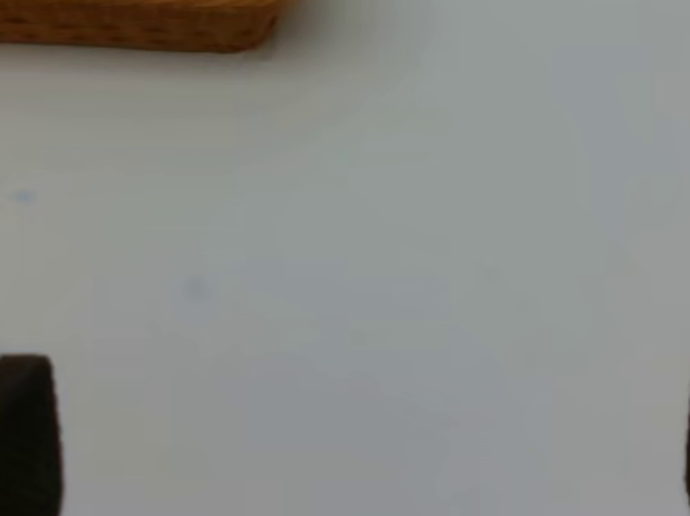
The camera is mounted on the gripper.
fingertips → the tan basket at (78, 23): 43.1 centimetres.
